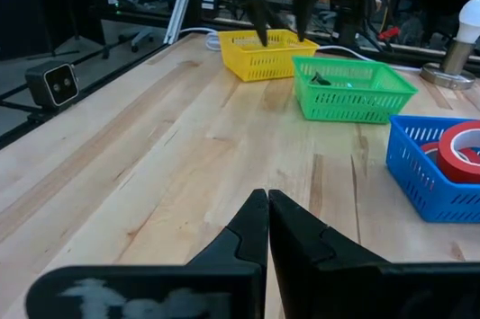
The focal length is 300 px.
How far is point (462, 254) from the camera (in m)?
0.246
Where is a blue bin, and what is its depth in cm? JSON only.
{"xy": [448, 201], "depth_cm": 24.6}
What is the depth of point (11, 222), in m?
0.236
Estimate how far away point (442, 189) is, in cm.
23.9
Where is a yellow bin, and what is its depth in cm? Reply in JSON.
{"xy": [258, 62], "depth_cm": 48.1}
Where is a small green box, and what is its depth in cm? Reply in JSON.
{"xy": [367, 94], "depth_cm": 37.9}
